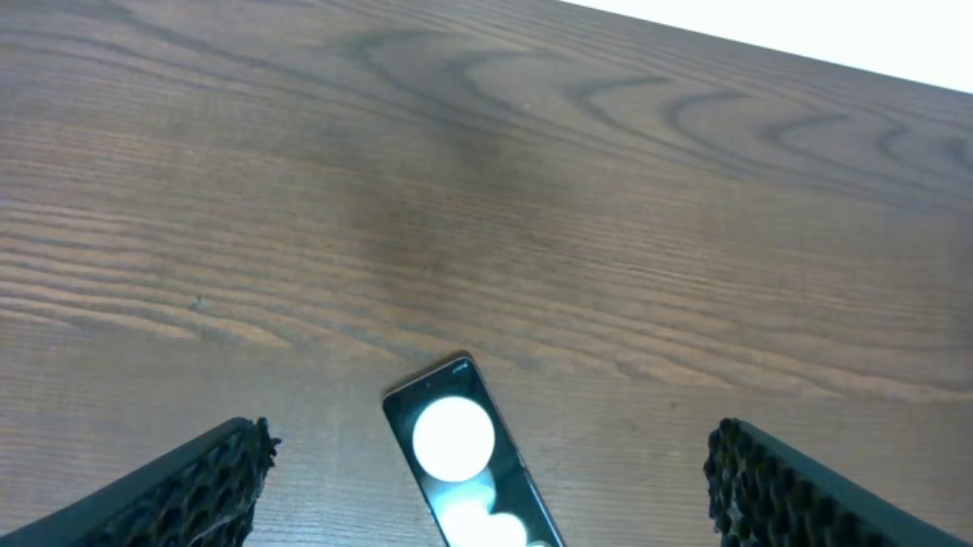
Find the left/right offset of the phone relative to the tips of the gripper. Give it in inches. Left 0.3in
Which way, up or down in its own camera frame, should the end effector shift to point directly at the phone? Down
Tell me whether the jaws would still fall short of the phone once pushed 10in along their axis. No
